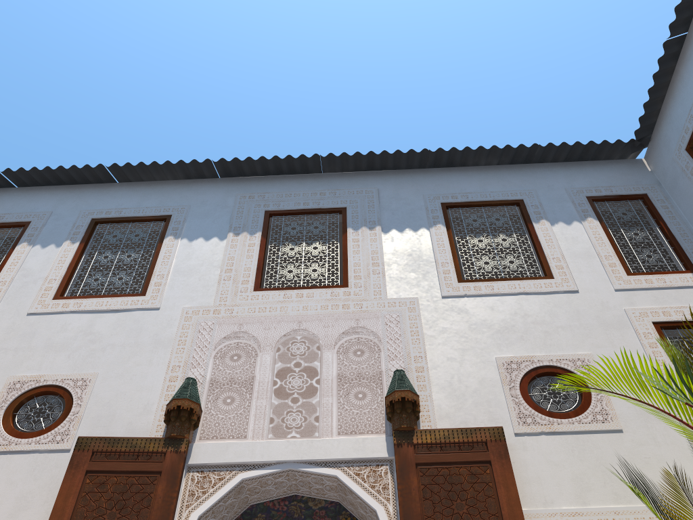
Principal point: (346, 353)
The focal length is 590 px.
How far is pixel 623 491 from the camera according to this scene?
2.89m

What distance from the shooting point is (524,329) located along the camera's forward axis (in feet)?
12.1

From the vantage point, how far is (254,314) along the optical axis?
3866 millimetres

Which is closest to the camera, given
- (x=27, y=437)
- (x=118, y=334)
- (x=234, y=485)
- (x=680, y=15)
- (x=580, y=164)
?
(x=234, y=485)

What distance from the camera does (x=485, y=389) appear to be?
3362mm

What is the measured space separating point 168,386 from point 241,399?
46 centimetres

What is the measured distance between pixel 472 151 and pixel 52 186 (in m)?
3.58

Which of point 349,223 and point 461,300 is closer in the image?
point 461,300

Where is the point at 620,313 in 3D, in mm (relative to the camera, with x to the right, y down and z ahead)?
(1723, -251, 3731)

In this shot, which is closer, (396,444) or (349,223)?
(396,444)

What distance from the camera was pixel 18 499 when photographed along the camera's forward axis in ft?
9.87

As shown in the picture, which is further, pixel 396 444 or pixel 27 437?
pixel 27 437

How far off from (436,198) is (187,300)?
211 centimetres

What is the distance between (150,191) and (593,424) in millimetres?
3884

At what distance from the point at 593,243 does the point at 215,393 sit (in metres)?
2.82

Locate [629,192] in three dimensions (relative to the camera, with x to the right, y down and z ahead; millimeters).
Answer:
(2210, -1259, 4637)

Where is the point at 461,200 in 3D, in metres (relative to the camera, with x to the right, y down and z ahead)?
(0.91, -1.21, 4.67)

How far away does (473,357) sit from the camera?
3.53 meters

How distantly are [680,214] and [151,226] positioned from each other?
4031mm

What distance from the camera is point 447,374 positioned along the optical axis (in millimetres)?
3450

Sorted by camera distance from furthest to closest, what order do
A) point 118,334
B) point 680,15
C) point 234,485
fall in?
point 680,15 → point 118,334 → point 234,485

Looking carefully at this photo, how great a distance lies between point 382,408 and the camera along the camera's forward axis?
130 inches

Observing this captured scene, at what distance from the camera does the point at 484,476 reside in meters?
2.91
